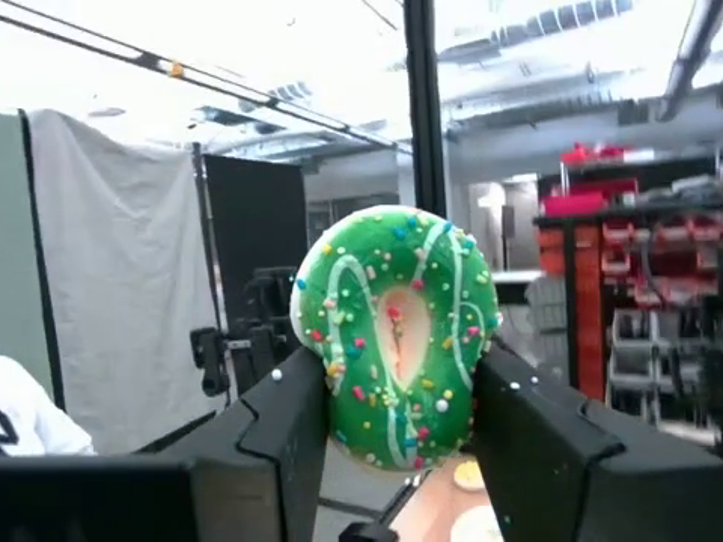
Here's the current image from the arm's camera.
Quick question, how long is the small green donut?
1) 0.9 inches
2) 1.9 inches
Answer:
2
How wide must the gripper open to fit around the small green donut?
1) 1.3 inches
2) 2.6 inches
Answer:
1
